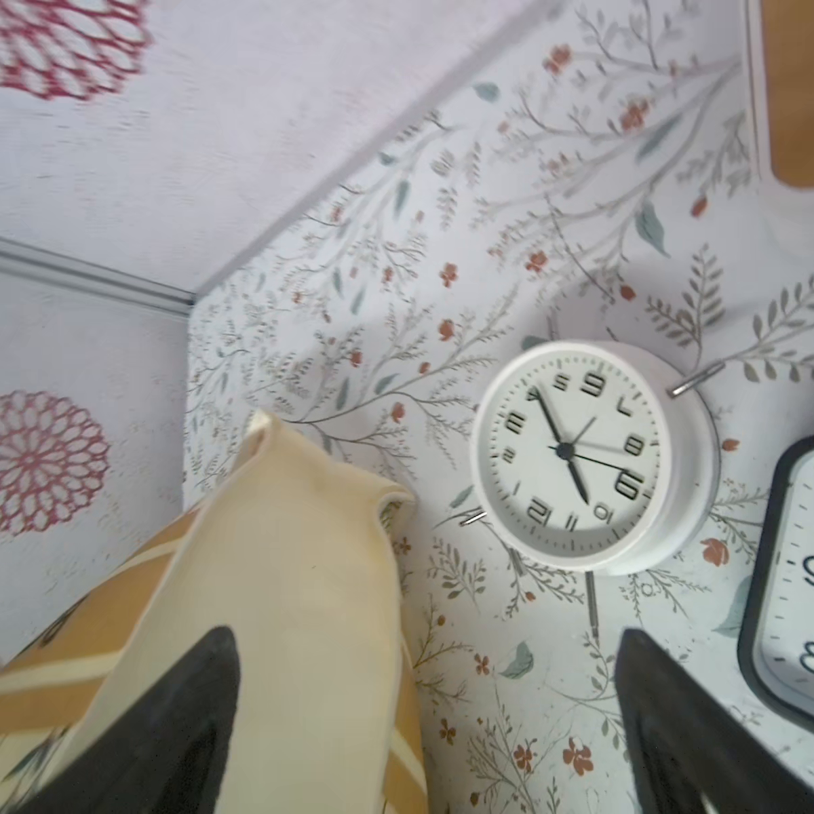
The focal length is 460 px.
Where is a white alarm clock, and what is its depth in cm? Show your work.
Pixel: (593, 453)
Endpoints: (472, 444), (717, 469)
Apparent size = sqrt((717 - 472)^2 + (469 - 444)^2) = 246 px
Physical size ≈ 11.8 cm
Distance = focal length * physical size / apparent size = 460 * 11.8 / 246 = 22.1 cm
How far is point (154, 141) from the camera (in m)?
0.45
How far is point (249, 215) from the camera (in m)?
0.56
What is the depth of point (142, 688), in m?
0.19
